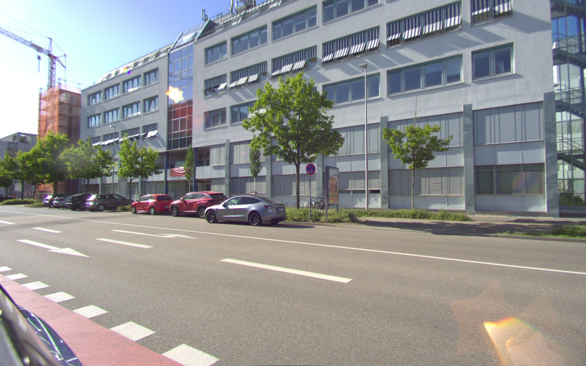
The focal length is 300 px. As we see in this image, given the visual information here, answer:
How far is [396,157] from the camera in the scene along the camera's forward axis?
18463 mm

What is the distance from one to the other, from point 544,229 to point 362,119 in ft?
44.9

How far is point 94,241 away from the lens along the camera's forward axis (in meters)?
9.79

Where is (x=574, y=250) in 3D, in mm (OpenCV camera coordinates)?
(7608, 1779, 8091)

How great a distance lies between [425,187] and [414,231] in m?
9.44

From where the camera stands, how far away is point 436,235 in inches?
441

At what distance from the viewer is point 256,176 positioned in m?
24.7

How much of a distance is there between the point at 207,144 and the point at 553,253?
30423 mm

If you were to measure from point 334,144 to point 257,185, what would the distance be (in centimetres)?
1478

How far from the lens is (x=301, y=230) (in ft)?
42.9

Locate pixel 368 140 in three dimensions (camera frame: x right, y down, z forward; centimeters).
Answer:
(613, -305, 2321)

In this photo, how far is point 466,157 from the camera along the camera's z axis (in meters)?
19.5

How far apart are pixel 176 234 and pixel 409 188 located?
16.4 m

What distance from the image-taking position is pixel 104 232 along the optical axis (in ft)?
40.0

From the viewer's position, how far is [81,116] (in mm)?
50915

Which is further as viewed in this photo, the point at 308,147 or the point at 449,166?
the point at 449,166

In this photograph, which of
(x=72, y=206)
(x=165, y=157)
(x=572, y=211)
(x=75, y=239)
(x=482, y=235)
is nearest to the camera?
(x=75, y=239)

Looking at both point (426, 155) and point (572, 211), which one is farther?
point (572, 211)

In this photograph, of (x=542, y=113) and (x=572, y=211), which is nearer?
(x=542, y=113)

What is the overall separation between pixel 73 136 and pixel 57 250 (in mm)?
58239

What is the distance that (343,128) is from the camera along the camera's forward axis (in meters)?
24.4

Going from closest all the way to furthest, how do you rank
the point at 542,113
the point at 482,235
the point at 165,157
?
the point at 482,235
the point at 542,113
the point at 165,157

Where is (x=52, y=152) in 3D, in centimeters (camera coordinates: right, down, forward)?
(-2636, -315, 3396)
